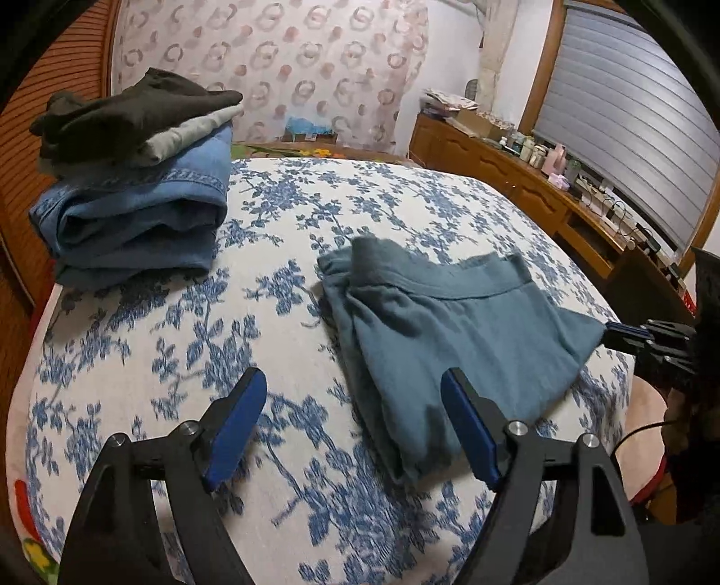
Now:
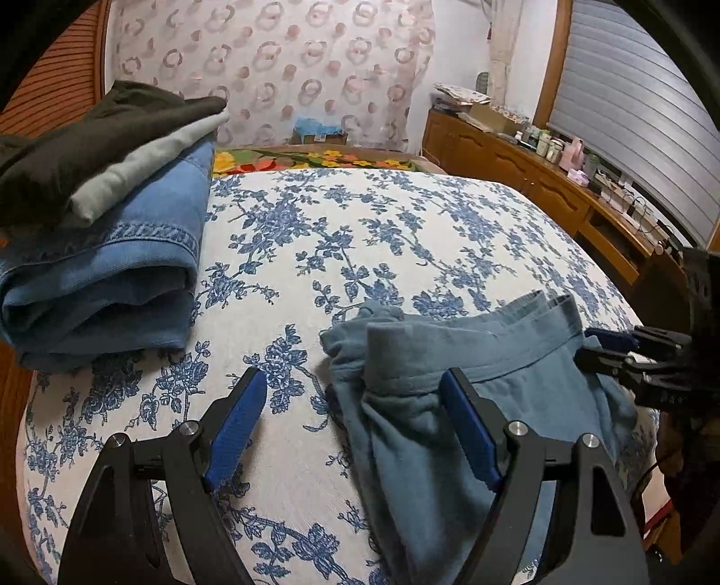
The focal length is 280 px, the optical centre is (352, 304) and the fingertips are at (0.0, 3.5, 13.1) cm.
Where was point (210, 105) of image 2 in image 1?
[229, 97]
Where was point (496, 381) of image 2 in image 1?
[451, 302]
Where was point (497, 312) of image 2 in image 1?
[455, 264]
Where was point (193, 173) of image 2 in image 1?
[222, 146]
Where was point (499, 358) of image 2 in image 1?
[454, 286]
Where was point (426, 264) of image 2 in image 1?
[399, 229]
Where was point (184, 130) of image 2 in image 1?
[216, 113]
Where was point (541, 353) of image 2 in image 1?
[493, 291]
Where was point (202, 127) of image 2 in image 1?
[227, 113]
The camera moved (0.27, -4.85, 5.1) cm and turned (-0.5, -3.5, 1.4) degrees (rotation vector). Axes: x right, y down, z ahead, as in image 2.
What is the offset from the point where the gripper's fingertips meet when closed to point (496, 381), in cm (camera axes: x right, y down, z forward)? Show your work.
In image 1: (451, 302)
Lens distortion: too large to triangulate
Depth by eye ≈ 13.8 cm
Right of the camera ≈ 8.1 cm
Down from the camera ≈ 4.3 cm
From the fingertips = (right, down, depth) - fingertips = (8.1, 4.3, 13.8) - (0.0, 3.5, 13.1) = (8.1, 0.8, 0.7) cm
Between the fingers? no
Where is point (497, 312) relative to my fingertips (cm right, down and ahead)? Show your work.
In image 1: (455, 264)
Lens distortion: too large to triangulate
Depth by eye ≈ 18.8 cm
Right of the camera ≈ 10.7 cm
Down from the camera ≈ 0.6 cm
From the fingertips = (right, down, depth) - fingertips = (10.7, 0.6, 18.8) - (0.0, 3.5, 13.1) = (10.7, -2.9, 5.7) cm
Between the fingers? no
